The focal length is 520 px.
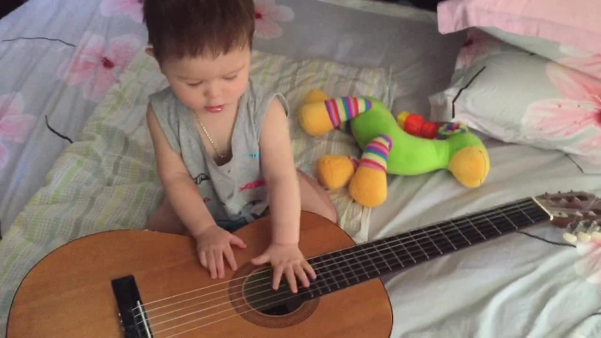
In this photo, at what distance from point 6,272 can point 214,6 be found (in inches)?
23.3

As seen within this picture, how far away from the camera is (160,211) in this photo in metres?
0.96

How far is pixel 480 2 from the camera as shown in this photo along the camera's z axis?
3.29ft

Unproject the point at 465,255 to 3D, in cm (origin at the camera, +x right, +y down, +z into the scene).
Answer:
(29, 15, 92)

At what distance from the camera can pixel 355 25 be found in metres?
1.48

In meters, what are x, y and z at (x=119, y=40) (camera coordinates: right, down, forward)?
(-0.48, -0.34, 1.39)

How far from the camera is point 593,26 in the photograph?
96cm

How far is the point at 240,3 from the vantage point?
2.24ft

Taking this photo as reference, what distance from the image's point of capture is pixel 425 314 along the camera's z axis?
2.78 feet

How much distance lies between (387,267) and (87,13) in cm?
113

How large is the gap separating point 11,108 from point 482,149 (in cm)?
104

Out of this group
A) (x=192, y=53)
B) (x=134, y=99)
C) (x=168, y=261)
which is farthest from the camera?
(x=134, y=99)

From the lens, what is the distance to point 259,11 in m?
1.50

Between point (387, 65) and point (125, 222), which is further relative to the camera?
point (387, 65)

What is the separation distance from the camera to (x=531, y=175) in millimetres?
1074

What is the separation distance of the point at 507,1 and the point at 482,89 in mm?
184

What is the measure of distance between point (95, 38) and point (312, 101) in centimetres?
64

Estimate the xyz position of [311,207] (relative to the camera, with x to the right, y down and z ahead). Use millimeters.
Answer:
(20, 72, 969)

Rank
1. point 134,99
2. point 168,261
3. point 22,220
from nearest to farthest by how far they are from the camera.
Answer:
point 168,261 < point 22,220 < point 134,99

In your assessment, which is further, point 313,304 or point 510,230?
point 510,230

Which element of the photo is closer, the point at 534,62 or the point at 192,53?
the point at 192,53

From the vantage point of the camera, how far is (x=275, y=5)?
5.00ft

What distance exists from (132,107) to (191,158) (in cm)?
42
